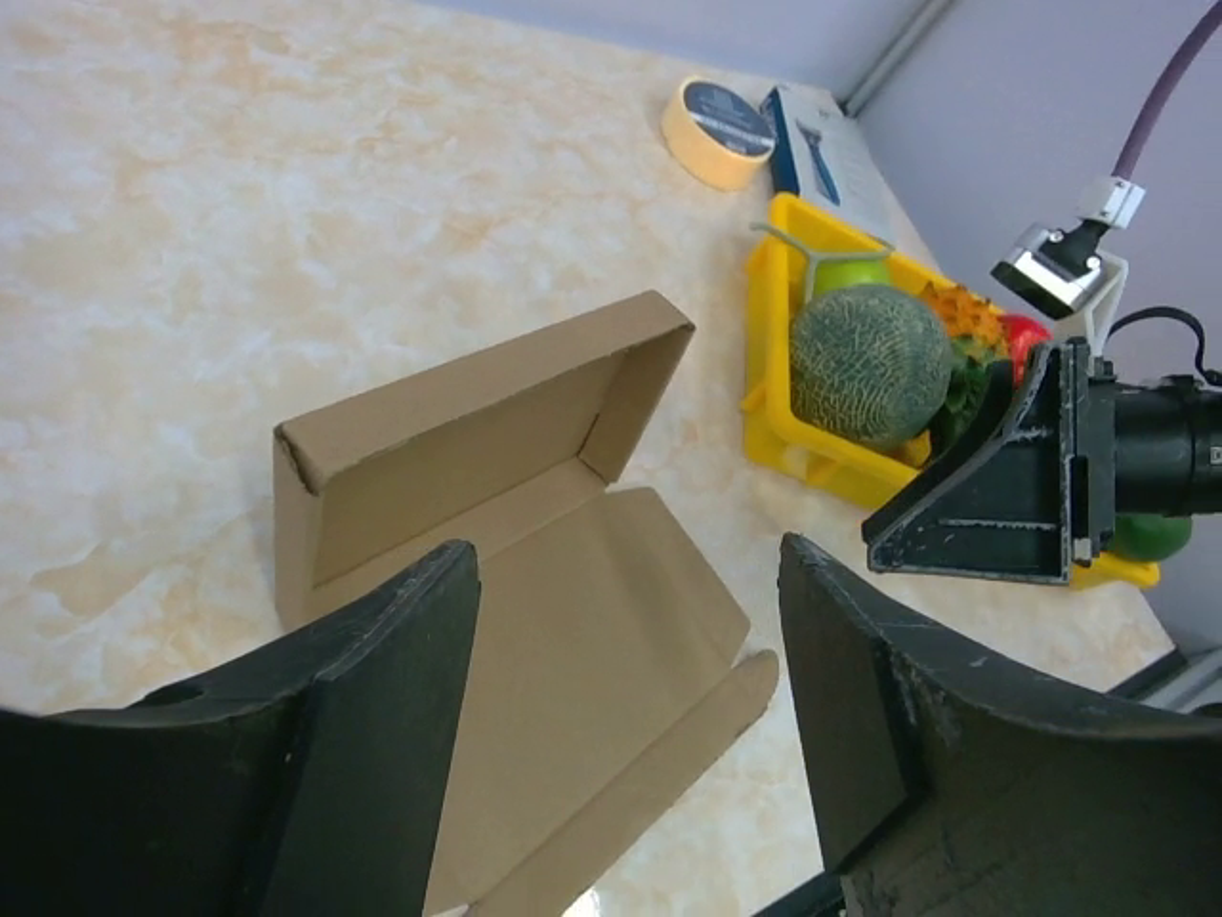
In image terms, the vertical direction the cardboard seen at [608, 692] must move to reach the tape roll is up.
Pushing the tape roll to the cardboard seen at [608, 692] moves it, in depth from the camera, closer
